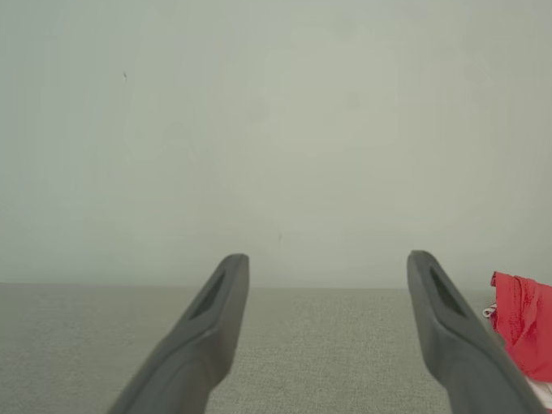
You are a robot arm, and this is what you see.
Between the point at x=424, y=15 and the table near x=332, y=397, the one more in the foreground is the table near x=332, y=397.
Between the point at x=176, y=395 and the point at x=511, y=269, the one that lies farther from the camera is the point at x=511, y=269.
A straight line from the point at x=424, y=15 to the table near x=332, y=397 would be 428 millimeters long.
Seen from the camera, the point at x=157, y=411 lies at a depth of 64 millimeters.
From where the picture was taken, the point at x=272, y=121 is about 545 millimeters away.
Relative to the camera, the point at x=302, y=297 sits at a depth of 429 millimeters.
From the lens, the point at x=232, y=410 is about 280 millimeters away.
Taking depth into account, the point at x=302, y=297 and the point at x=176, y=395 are 371 millimeters apart.
